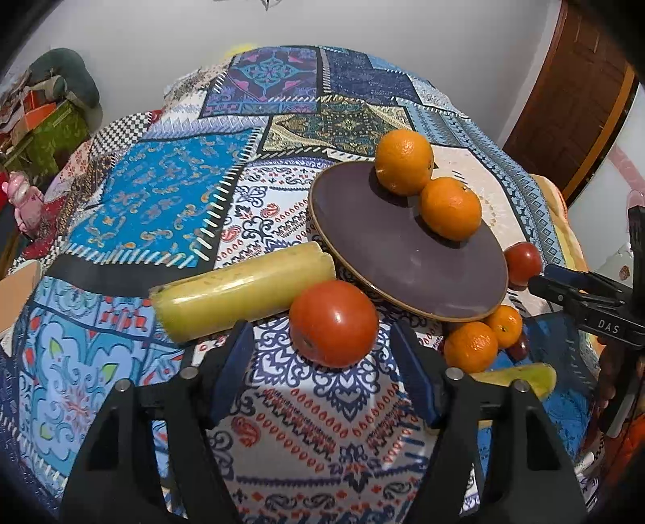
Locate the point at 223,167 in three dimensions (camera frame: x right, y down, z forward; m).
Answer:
(-0.110, -0.103, 0.244)

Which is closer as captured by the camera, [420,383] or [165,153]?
[420,383]

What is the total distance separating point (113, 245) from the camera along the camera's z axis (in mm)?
158

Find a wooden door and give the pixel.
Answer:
(573,101)

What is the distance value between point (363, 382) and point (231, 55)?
2.224 ft

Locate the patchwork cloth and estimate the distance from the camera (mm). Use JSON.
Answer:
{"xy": [161, 194], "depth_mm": 201}

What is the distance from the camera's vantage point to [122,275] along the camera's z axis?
0.476ft

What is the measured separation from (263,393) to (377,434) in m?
0.065

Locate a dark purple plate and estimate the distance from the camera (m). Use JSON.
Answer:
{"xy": [403, 262], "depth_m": 0.185}

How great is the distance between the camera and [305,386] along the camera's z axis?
12.0 cm

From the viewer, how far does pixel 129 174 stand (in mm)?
267

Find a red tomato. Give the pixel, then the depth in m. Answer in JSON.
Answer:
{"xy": [333, 323], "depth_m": 0.110}

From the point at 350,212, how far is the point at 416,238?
0.062 m

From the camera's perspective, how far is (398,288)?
0.162 m

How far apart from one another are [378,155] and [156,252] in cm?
21.0

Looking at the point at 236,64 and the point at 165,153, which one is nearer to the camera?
the point at 165,153

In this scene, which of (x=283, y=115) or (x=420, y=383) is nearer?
(x=420, y=383)

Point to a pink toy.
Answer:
[24,198]

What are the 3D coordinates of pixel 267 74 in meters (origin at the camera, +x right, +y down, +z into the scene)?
(-0.109, -0.356, 0.368)

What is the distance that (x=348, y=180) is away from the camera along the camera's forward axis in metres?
0.224

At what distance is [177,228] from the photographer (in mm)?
176

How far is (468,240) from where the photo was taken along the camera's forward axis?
0.216 meters
